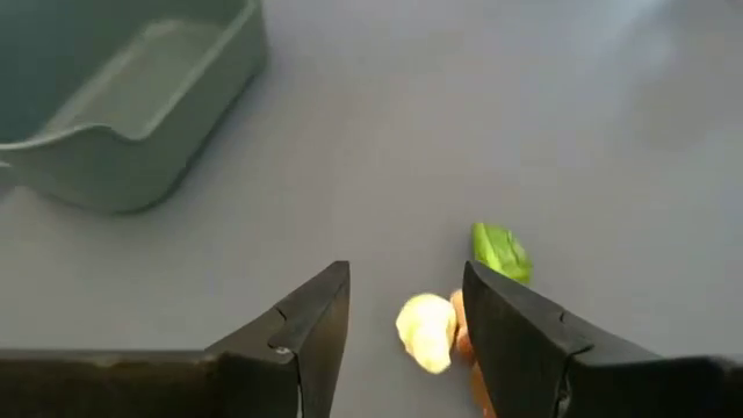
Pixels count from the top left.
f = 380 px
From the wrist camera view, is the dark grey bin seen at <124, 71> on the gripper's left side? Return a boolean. true
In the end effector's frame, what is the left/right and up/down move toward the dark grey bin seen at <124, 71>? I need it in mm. Aligning the claw with the dark grey bin seen at <124, 71> in the gripper's frame takes 212 millimeters left and 60 millimeters up.
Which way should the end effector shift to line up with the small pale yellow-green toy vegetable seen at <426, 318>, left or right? Right, no doubt.
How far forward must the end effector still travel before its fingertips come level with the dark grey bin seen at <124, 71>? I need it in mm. 222 millimeters forward.
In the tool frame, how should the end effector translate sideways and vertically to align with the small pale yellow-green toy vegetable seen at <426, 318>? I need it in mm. Move the gripper 12 millimeters right and 45 millimeters down.
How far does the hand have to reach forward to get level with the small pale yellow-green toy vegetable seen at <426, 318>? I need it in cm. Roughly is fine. Estimated 4 centimeters.
